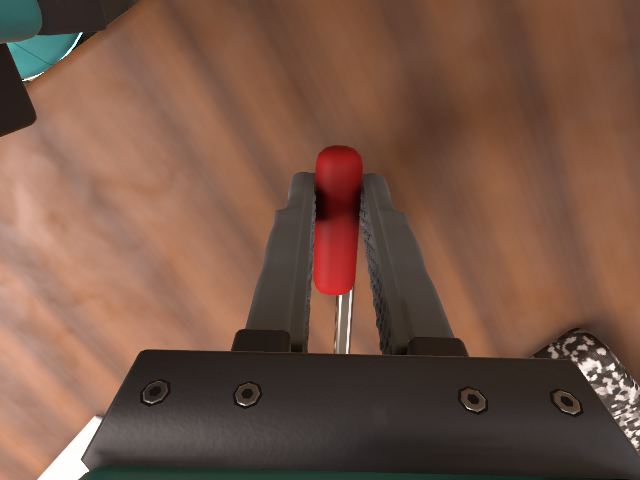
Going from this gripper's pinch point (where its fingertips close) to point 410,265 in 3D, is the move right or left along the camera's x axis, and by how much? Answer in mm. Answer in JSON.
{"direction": "right", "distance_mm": 19}

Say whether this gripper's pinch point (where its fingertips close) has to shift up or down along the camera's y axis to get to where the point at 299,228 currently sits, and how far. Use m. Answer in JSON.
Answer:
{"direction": "down", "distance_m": 0.021}

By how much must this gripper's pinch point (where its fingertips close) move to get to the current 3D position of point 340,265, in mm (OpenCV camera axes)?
(1, 37, -7)

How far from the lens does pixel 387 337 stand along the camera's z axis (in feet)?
0.290

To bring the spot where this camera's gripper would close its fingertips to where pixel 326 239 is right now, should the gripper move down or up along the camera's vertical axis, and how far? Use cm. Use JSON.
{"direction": "down", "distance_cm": 2.5}

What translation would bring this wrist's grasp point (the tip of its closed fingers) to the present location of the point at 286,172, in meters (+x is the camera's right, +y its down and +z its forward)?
(-0.028, -0.014, 0.031)

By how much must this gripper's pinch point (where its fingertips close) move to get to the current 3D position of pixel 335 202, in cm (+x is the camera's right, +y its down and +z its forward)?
(-0.2, 0.8, -1.7)

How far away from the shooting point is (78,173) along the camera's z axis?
19.4cm

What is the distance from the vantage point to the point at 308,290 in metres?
0.096

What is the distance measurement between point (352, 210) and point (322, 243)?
0.067 feet

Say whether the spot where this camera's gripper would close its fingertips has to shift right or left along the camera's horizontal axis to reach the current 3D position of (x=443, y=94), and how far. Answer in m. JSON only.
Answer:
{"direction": "right", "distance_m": 0.058}

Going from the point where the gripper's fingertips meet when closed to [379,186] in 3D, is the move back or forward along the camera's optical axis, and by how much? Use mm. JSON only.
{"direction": "back", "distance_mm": 18}

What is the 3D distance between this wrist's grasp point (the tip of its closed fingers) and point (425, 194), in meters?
0.066

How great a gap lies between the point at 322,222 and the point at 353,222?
14mm

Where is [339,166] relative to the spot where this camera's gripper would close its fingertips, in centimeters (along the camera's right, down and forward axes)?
(0.0, -0.6, -2.3)

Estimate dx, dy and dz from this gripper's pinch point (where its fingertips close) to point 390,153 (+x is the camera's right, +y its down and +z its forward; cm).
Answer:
(3.2, -2.4, 2.9)

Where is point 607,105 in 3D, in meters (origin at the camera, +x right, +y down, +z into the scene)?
(0.158, -0.074, 0.189)

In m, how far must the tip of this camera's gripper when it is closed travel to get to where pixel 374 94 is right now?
0.060

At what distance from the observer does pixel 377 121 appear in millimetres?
189

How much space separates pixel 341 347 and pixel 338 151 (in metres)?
0.102
